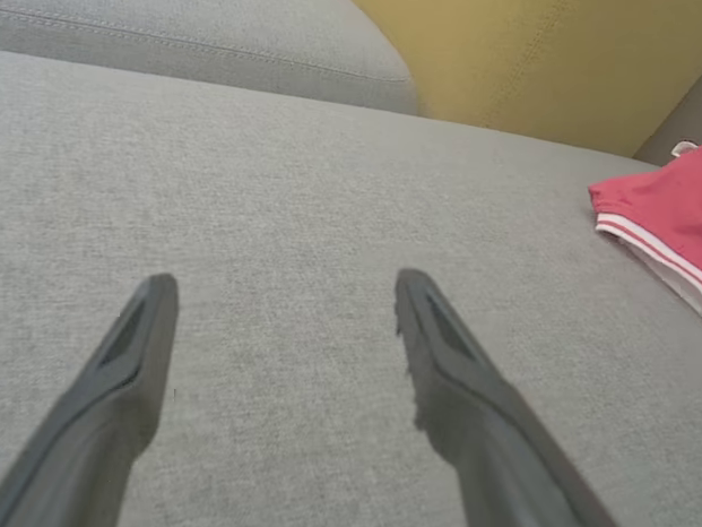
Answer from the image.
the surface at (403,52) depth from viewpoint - 74.5 cm.
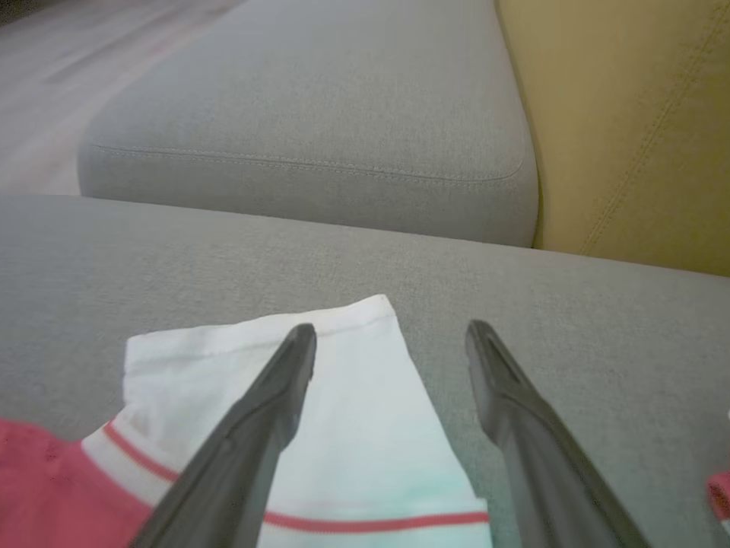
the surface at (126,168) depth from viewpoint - 43.8 cm.
